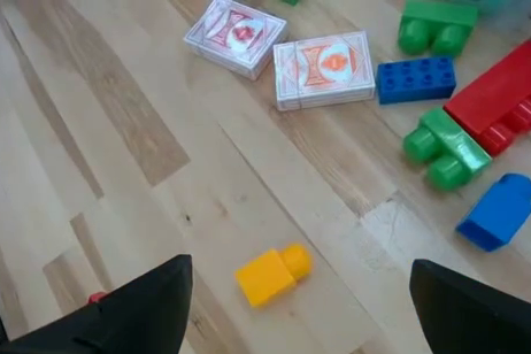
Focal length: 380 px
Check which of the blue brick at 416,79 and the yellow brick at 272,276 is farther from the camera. The blue brick sits farther back.
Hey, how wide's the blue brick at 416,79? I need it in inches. It measures about 1.4 inches.
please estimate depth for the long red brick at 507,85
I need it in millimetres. The long red brick at 507,85 sits about 303 millimetres away.
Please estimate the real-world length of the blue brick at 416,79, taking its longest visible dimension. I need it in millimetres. I'd say 67 millimetres.
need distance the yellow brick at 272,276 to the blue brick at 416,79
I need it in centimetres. Around 21.6 centimetres.
